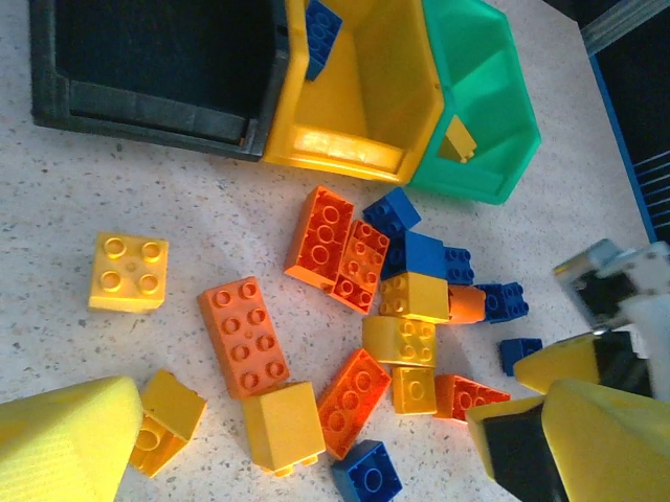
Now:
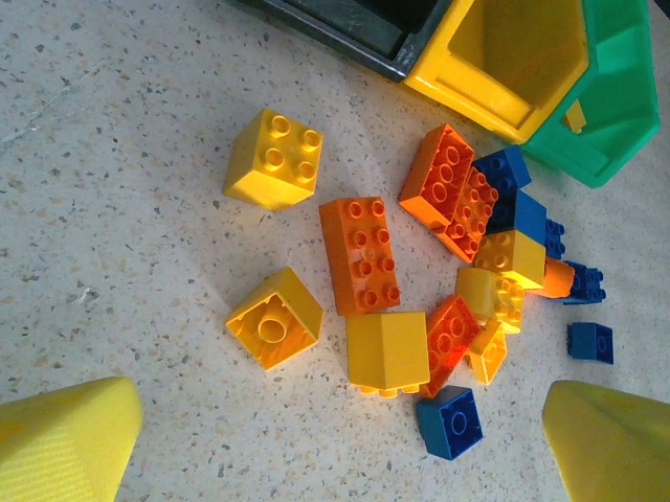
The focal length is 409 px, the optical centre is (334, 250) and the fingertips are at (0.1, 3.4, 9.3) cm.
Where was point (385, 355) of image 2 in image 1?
[270, 436]
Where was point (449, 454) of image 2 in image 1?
out of view
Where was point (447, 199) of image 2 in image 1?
[330, 259]
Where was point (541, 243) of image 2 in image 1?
[441, 276]
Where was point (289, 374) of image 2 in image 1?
[184, 471]
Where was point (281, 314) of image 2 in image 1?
[149, 422]
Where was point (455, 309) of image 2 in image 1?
[359, 363]
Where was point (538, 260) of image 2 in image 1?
[439, 295]
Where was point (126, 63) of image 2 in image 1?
out of view
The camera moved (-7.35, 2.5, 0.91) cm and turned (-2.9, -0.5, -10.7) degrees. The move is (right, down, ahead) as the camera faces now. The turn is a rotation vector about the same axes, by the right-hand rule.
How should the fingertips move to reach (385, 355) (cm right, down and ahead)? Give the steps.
In image 1: (270, 436)
Lens distortion: small
With the camera's turn undone = (270, 436) rotated by (2.9, 0.5, 10.7) degrees = (244, 397)
Disparity in x = 244 − 385 = -141 px
Pixels from centre = 244 − 334 = -90 px
Depth = (focal length × move right − pixels from centre × move ahead) / disparity = (409 × (-7.35) − (-90) × 0.91) / (-141) = (-3006.15 − (-81.9)) / (-141) = -2924.25 / (-141) = 20.7 cm
Right of the camera = (x − centre x) × depth / focal length = (385 − 334) × 20.7 / 409 = 2.6 cm
Down from the camera = (y − centre y) × depth / focal length = (355 − 250) × 20.7 / 409 = 5.3 cm
Offset = (right, down, depth) − fingertips = (2.6, 5.3, 20.7) − (0.1, 3.4, 9.3) = (2.5, 1.9, 11.4) cm
Would closing now pinch that exact spot? no
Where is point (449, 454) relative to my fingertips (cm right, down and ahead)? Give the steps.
In image 1: out of view, so can't triangulate
Depth by eye ≈ 23.1 cm
Right of the camera ≈ 6.5 cm
Down from the camera ≈ 11.7 cm
Offset = (right, down, depth) − fingertips = (6.5, 11.7, 23.1) − (0.1, 3.4, 9.3) = (6.4, 8.3, 13.8) cm
Would closing now pinch that exact spot? no
